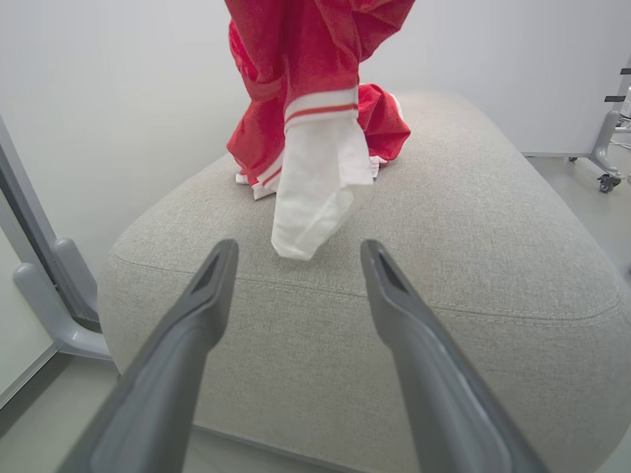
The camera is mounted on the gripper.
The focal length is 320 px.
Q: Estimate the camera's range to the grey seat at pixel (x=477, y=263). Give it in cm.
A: about 26.9 centimetres
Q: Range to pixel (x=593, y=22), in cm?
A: about 97.0 centimetres
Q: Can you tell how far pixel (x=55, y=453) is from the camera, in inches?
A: about 18.8 inches
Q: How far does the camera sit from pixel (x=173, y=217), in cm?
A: about 37.2 centimetres
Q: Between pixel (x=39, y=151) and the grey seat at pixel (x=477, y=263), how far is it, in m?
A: about 0.667 metres
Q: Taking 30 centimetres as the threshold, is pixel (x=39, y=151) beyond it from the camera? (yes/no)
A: yes
